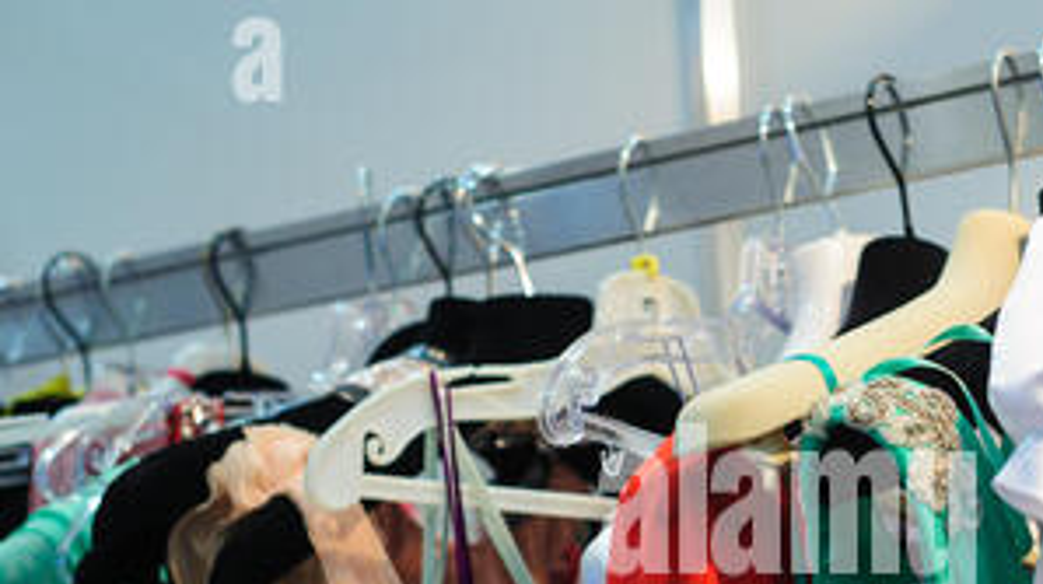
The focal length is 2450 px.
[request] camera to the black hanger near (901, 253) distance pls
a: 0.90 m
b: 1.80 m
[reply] b
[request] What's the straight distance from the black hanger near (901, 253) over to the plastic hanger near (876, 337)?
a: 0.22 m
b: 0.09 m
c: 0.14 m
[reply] c
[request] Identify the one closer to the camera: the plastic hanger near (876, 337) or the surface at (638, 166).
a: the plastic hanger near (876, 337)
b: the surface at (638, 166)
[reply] a
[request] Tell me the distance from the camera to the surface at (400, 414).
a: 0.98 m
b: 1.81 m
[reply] b
